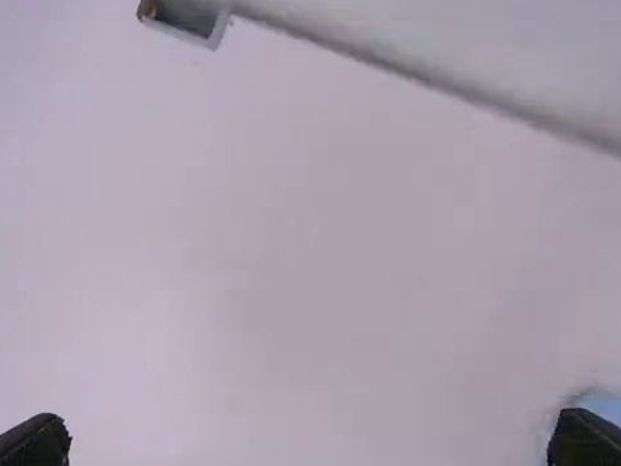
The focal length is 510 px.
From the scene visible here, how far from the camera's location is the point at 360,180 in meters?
0.386

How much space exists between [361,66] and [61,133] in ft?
0.750

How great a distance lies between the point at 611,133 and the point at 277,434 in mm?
357

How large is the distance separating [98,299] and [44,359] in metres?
0.054

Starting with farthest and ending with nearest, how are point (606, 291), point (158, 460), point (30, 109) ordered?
point (606, 291) → point (30, 109) → point (158, 460)

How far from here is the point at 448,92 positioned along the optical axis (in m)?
0.405

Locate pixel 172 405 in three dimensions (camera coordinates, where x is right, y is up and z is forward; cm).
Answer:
(-9.6, -12.1, 34.8)

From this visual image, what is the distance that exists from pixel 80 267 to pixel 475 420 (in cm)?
30.6

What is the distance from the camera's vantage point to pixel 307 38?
1.312ft

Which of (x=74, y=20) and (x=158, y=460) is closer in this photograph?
(x=158, y=460)

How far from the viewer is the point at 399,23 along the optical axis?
39.1 cm

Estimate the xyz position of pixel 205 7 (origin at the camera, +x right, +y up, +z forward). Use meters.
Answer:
(-0.082, 0.174, 0.398)

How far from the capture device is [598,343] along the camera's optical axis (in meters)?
0.387

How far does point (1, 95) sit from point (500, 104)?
1.233 ft

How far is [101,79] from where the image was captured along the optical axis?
0.375 metres

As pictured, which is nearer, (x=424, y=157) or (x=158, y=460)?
(x=158, y=460)

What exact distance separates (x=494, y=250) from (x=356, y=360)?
0.446 feet

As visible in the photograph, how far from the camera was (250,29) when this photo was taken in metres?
0.394

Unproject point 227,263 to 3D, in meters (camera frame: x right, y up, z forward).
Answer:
(-0.060, -0.022, 0.366)

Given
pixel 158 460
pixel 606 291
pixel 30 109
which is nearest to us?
pixel 158 460

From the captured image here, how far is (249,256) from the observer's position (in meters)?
0.368

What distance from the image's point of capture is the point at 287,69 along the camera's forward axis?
392 millimetres

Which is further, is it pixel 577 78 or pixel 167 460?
pixel 577 78
